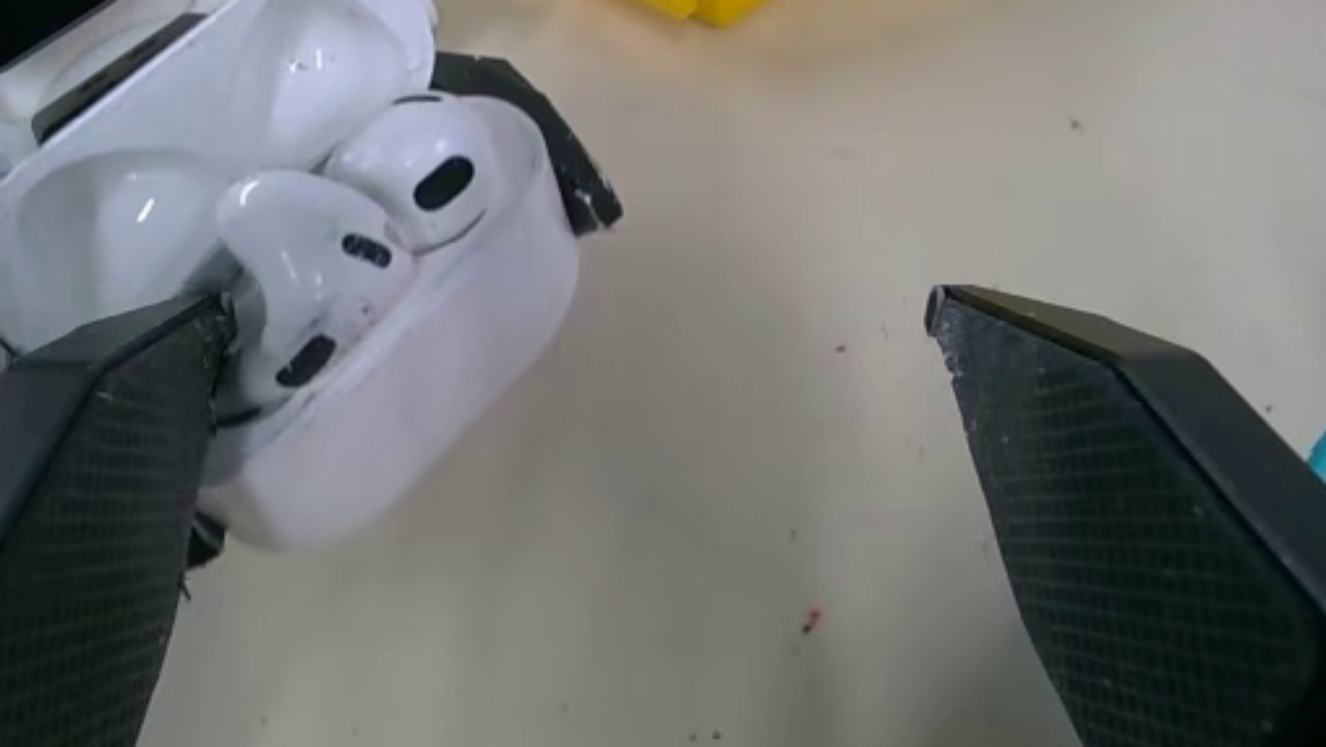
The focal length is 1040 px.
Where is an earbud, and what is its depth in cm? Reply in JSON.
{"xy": [426, 163], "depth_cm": 11.3}
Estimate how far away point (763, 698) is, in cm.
19.3
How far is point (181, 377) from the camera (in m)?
0.09
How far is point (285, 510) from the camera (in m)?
0.11
